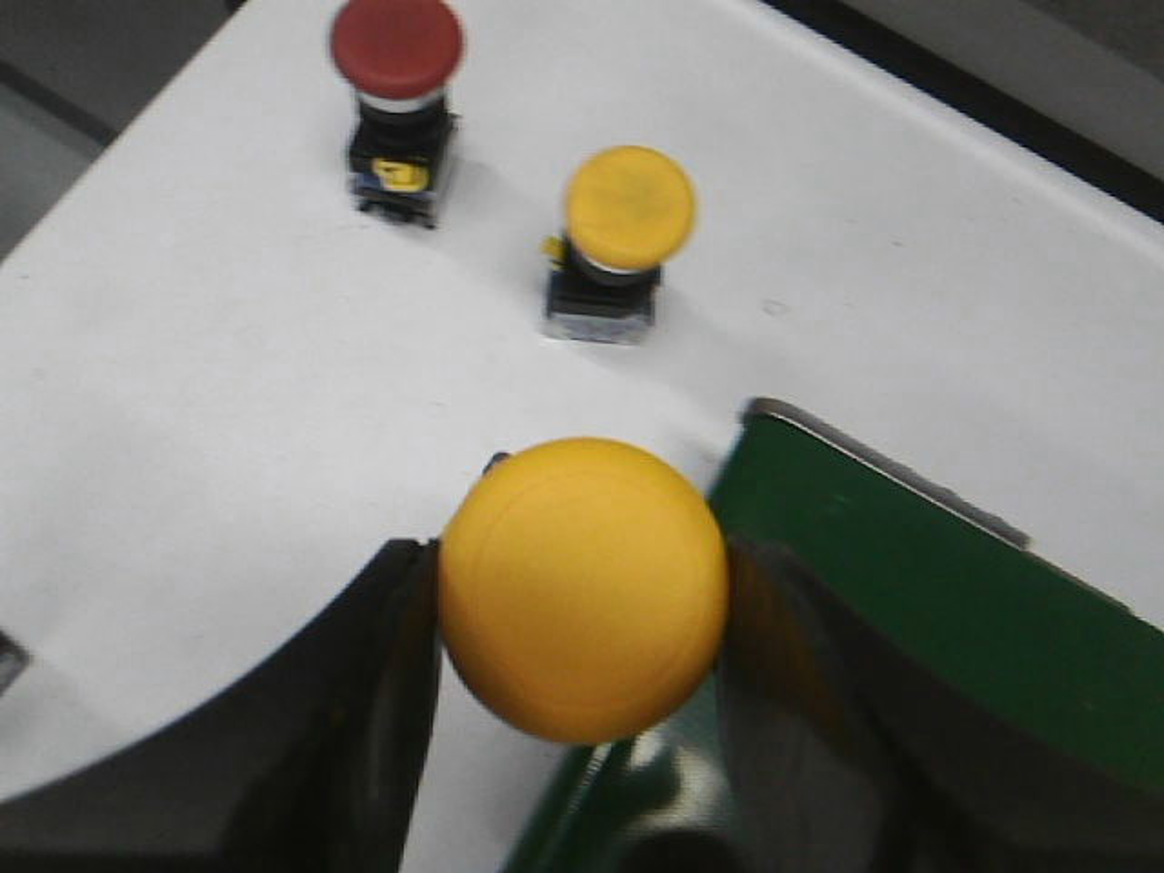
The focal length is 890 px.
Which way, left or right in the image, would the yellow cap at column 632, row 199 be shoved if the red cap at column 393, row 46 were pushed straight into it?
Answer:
right
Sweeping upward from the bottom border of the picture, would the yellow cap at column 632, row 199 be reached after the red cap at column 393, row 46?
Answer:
no
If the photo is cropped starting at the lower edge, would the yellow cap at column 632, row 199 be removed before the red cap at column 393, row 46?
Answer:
yes
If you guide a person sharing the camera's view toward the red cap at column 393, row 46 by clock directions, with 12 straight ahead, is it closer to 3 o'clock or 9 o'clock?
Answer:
9 o'clock
